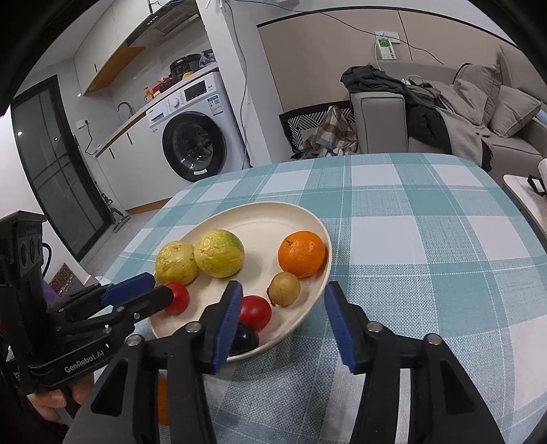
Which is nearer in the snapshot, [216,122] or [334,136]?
[216,122]

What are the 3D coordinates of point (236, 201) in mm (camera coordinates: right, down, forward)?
(-81, -60, 345)

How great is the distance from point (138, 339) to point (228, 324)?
0.042 m

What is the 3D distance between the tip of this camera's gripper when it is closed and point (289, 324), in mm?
35

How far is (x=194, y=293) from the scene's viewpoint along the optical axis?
202mm

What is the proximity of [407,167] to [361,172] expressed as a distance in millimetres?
83

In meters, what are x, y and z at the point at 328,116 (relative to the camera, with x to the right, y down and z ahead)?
(0.299, -0.823, 1.240)

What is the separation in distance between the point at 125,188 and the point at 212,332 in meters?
2.231

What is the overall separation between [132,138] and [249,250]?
1690mm

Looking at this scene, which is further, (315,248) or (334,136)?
(334,136)

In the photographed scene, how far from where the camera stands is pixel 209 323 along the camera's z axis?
0.081 meters

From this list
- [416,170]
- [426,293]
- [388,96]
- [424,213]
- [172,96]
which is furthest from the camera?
[172,96]

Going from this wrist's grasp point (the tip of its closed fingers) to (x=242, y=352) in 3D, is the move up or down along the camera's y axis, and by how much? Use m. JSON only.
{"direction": "down", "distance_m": 0.038}

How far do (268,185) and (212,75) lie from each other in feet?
3.032

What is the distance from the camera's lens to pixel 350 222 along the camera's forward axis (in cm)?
22.9

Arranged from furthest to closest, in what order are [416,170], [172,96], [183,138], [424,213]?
[183,138] > [172,96] > [416,170] > [424,213]

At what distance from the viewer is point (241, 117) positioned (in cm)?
97.4

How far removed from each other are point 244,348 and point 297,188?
10.08 inches

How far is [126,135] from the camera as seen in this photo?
1178mm

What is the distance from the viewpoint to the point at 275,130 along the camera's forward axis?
3.951 feet

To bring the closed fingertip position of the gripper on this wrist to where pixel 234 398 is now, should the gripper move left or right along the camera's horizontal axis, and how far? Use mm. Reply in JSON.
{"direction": "left", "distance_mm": 37}

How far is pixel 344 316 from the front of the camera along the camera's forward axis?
0.086 meters

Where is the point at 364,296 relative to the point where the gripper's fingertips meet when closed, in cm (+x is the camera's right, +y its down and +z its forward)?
(6.4, 1.1, 2.7)

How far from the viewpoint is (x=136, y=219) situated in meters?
1.763

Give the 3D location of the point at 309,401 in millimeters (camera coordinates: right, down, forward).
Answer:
(17, 108, 106)

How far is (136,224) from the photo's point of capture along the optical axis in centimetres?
166.2

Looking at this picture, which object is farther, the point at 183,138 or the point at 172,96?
the point at 183,138
